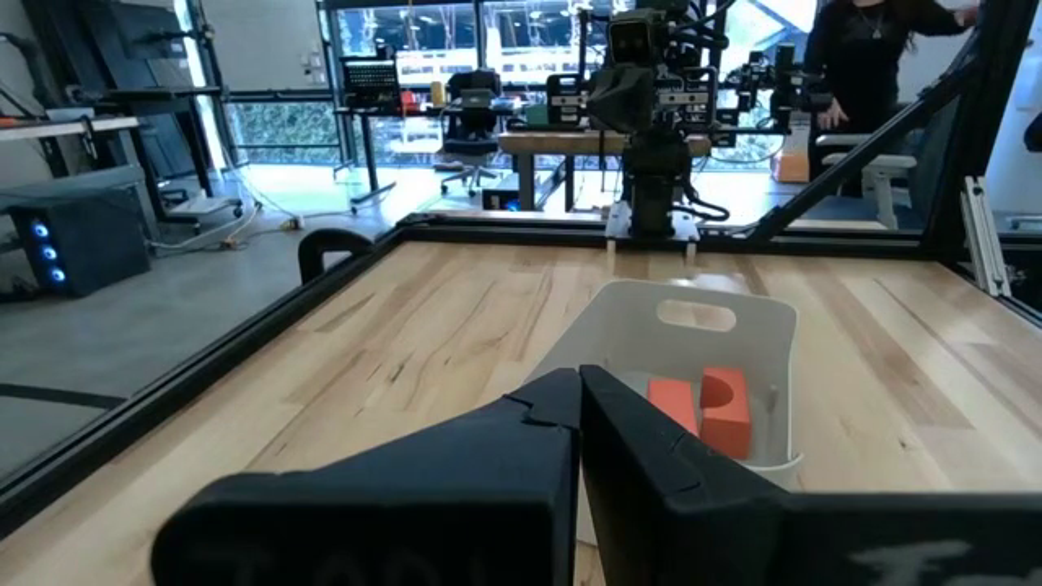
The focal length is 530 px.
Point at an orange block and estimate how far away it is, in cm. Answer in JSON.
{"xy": [725, 393], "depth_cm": 36.2}
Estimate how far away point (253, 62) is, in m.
4.765
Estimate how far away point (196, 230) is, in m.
3.683
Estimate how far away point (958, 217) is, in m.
0.641
